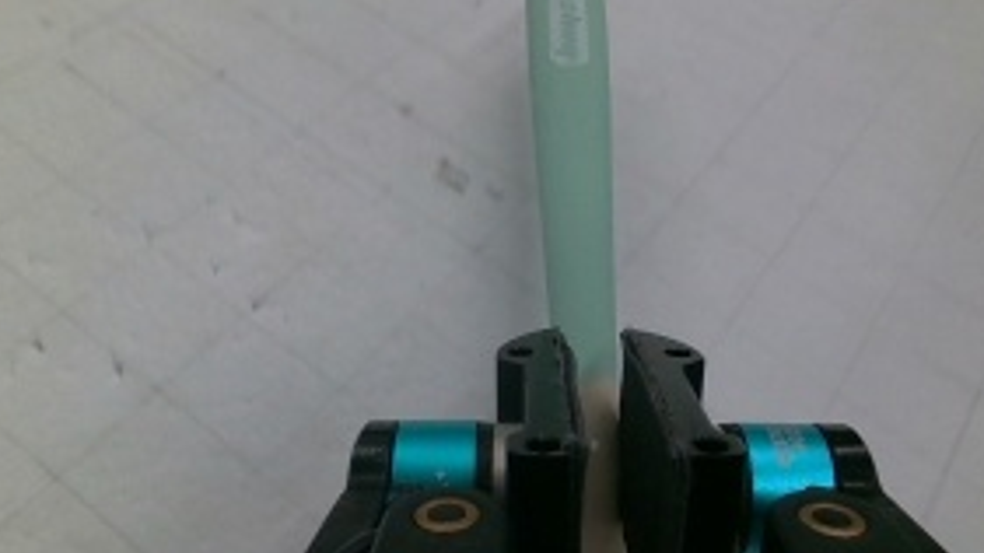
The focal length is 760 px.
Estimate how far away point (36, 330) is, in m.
0.13
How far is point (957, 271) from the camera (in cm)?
16.7
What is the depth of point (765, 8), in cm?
20.2
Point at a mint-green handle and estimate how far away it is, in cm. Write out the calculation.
Location: (572, 152)
Opposite edges: (537, 165), (610, 161)
Span in the image = sqrt((610 - 537)^2 + (165 - 161)^2) = 73 px
Physical span ≈ 1.1 cm
Distance from the camera = focal length * physical span / span in the image = 760 * 1.1 / 73 = 11.5 cm
